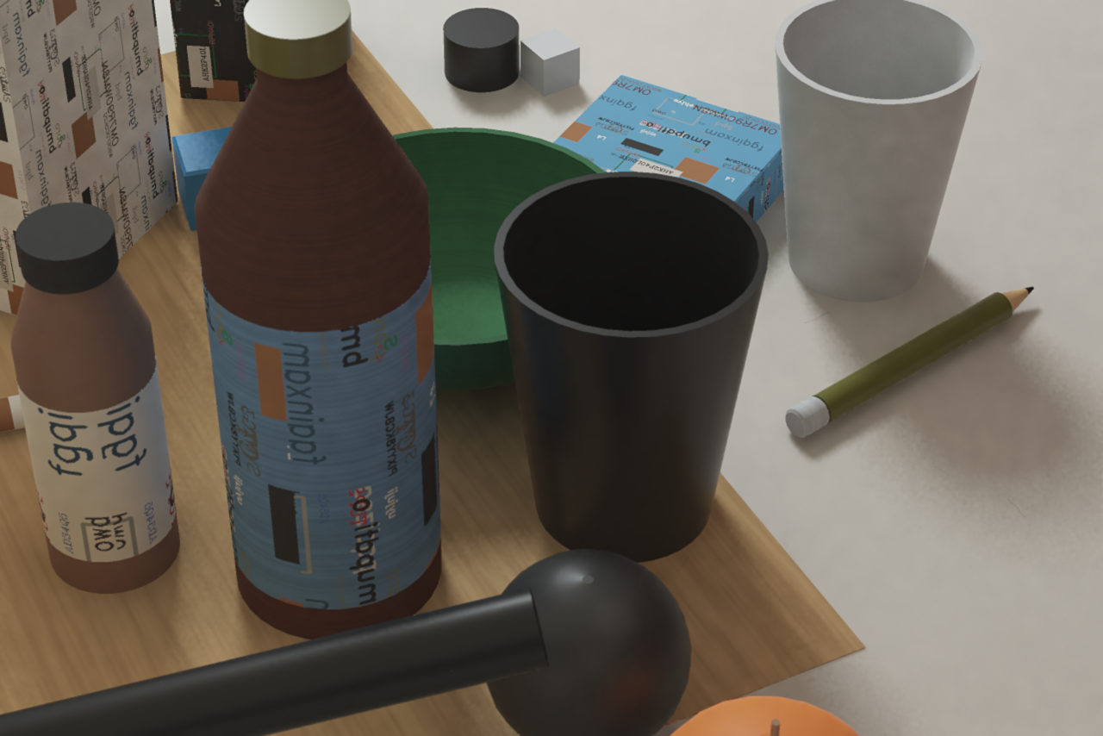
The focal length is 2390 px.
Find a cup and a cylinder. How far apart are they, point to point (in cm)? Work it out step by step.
Cup: pixel (628, 392), depth ≈ 75.4 cm
Cylinder: pixel (481, 49), depth ≈ 102.6 cm
Difference across the image ≈ 15.4 cm
Depth difference = 102.6 - 75.4 = 27.2 cm
Total distance = √(difference across the image² + depth difference²) = √(15.4² + 27.2²) = 31.3 cm
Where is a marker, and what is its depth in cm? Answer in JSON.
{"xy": [902, 362], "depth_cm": 88.4}
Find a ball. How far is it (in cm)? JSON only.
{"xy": [598, 650], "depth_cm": 70.9}
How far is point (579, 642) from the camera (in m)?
0.709
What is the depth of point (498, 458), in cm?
85.8
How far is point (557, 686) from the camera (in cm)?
71.0
